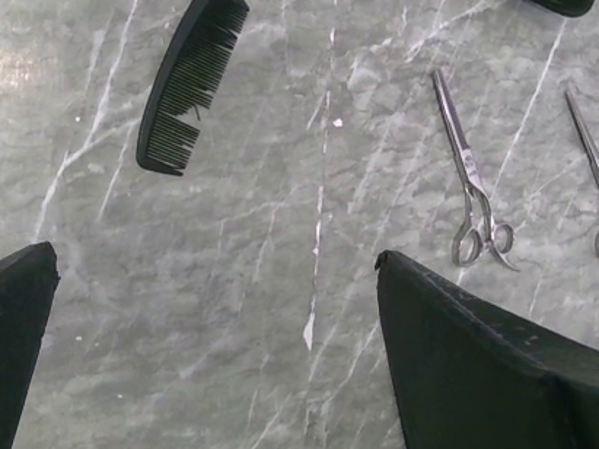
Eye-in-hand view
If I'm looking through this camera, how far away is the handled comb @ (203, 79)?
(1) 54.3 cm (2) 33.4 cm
2
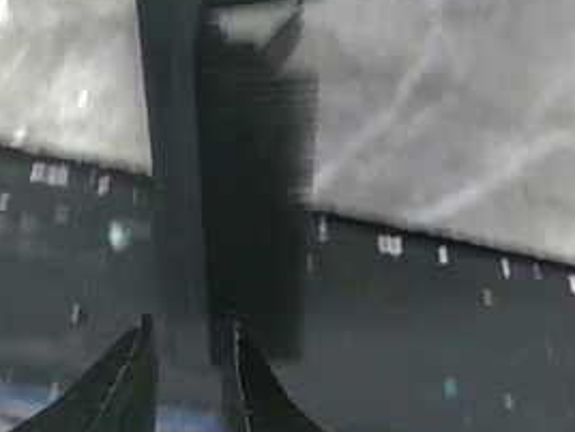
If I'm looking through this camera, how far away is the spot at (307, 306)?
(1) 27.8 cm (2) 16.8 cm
2
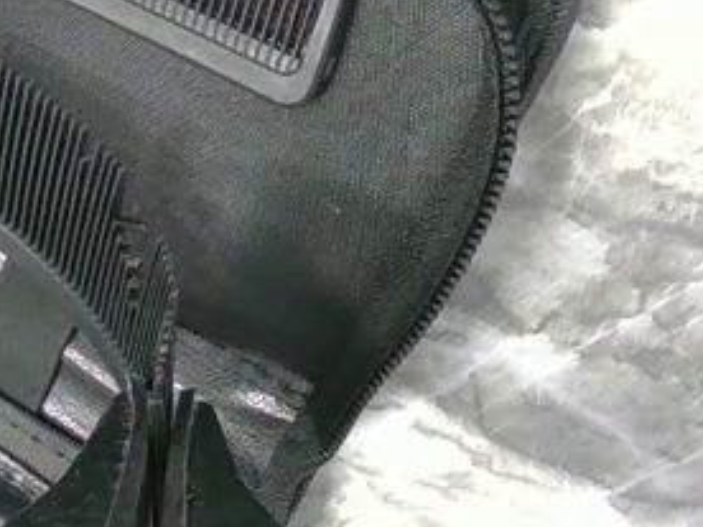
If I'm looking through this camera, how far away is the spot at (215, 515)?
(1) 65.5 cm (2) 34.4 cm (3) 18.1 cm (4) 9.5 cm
4
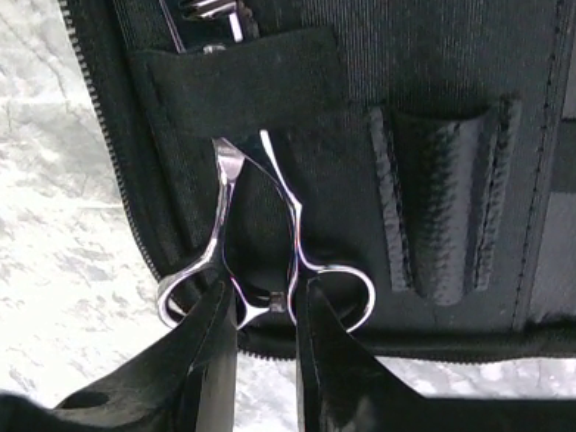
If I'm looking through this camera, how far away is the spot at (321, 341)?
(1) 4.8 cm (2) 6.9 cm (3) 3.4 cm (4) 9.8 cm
4
